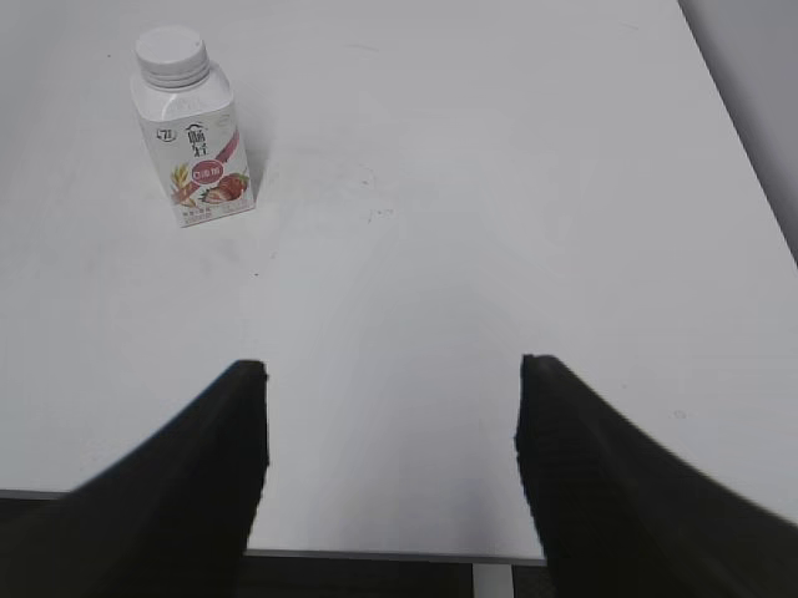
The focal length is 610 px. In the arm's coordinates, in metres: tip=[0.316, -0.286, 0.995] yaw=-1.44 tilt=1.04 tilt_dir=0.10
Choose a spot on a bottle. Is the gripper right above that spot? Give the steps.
Bottle: pixel (193, 155)
Spot straight below the gripper: (365, 590)
Error right in the image ~ -0.110 m
Error up in the image ~ 0.233 m
Image right, in the arm's axes = (cos(yaw), sin(yaw)) = (cos(-1.44), sin(-1.44)) = (0.130, -0.991)
Image up, in the arm's axes = (-sin(yaw), cos(yaw)) = (0.991, 0.130)
Move = error right * image right + error up * image up = -0.110 * (0.130, -0.991) + 0.233 * (0.991, 0.130) = (0.217, 0.139) m
Target = tip + move = (0.316, -0.286) + (0.217, 0.139) = (0.533, -0.147) m
Length of the move = sqrt(0.217**2 + 0.139**2) = 0.258 m
Lined up (within 0.02 m)? 0.258 >= 0.02, so no
